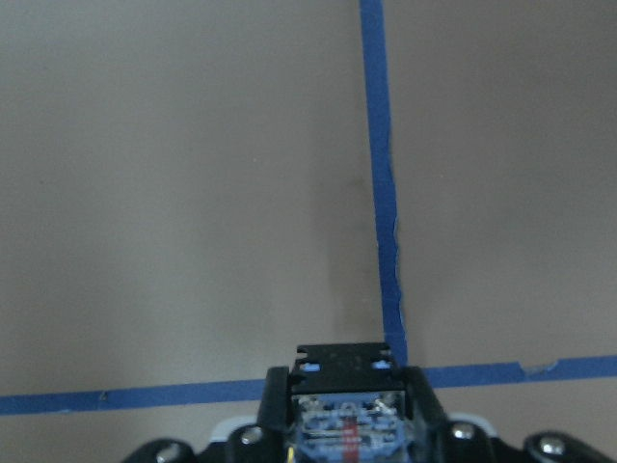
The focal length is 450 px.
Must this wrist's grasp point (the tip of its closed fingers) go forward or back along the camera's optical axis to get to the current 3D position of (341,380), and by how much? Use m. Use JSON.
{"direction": "back", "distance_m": 0.024}

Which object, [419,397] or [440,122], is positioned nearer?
[419,397]

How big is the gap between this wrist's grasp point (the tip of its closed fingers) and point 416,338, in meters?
0.055

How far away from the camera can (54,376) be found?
21.4 centimetres

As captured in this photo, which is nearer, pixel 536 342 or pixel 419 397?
pixel 419 397

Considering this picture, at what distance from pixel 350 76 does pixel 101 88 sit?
0.114 metres

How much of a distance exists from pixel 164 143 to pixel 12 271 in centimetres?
9.7

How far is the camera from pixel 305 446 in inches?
5.24

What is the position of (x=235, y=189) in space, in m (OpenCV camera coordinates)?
(-0.033, -0.020, 0.203)

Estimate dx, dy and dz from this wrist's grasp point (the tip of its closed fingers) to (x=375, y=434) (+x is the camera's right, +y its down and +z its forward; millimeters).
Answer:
(7, 2, -28)

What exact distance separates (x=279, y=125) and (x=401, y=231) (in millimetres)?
72

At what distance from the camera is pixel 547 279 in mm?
196

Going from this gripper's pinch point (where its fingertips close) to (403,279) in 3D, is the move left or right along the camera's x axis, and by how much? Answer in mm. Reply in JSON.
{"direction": "right", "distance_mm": 30}

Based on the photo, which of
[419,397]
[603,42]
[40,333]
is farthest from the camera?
[40,333]

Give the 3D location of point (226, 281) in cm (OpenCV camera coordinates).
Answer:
(-3.8, 2.2, 20.6)

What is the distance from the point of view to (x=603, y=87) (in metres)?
0.190

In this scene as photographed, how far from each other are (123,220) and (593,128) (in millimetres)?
212

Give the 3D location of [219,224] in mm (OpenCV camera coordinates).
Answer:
(-41, -4, 205)

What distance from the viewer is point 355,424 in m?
0.132

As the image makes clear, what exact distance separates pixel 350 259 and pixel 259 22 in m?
0.113

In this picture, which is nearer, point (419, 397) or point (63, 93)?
point (419, 397)

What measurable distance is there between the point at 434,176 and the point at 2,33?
21.0cm

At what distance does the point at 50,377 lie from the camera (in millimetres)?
214

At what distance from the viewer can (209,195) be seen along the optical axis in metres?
0.204

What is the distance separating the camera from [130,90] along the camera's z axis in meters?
0.204

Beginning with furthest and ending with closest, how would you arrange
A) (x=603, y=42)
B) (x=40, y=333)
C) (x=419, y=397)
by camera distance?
1. (x=40, y=333)
2. (x=603, y=42)
3. (x=419, y=397)

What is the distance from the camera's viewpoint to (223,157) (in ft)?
0.666
